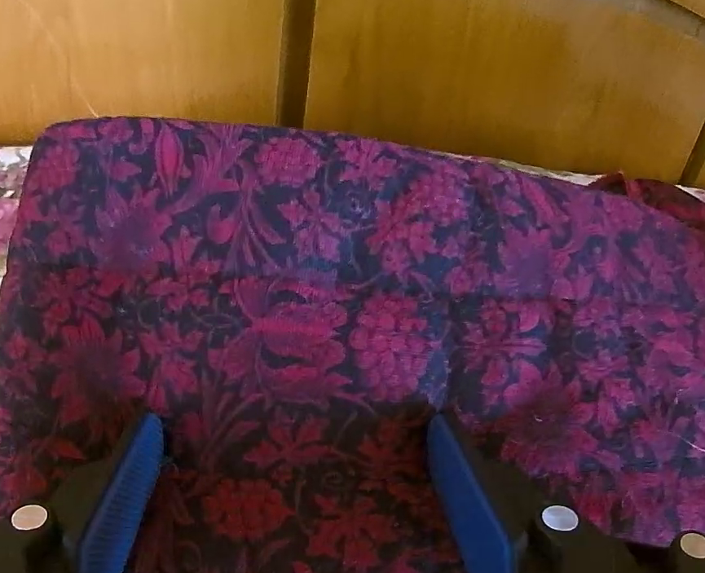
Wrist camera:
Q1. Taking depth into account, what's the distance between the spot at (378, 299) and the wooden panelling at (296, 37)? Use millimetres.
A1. 232 millimetres

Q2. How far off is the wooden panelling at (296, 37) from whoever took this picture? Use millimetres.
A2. 302 millimetres

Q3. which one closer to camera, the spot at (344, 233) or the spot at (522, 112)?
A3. the spot at (344, 233)

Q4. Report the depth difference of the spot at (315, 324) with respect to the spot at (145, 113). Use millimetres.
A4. -180 millimetres

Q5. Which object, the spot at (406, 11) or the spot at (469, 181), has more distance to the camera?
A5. the spot at (406, 11)

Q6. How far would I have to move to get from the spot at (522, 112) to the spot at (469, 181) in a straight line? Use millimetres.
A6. 239 millimetres

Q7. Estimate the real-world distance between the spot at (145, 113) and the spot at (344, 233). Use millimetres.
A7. 246 millimetres

